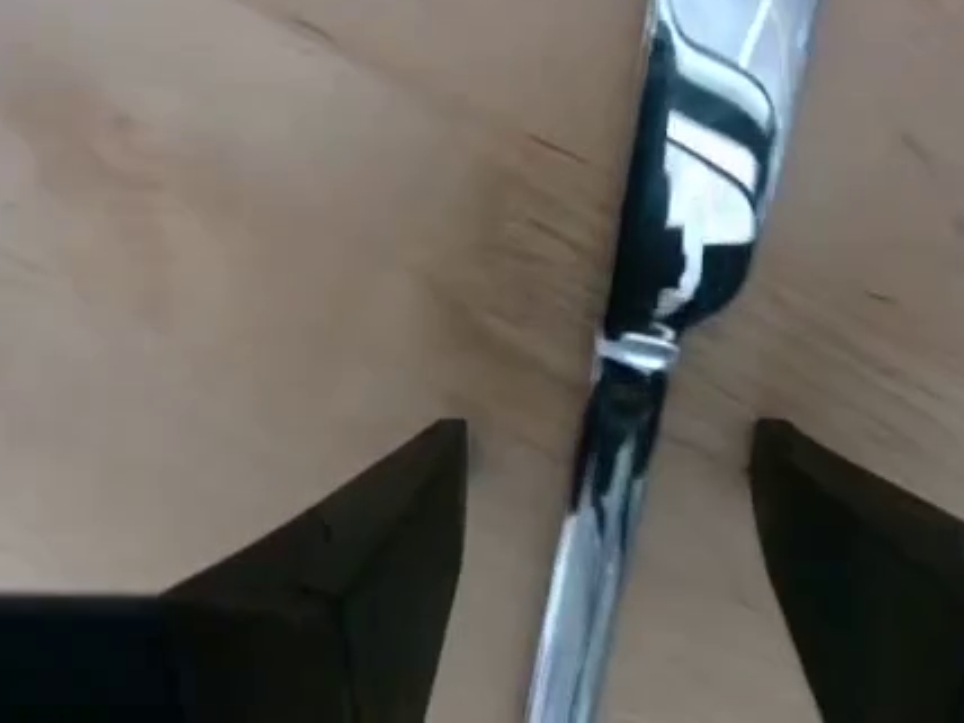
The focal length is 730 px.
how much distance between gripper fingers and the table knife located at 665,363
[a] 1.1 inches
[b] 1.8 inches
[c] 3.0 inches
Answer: [a]
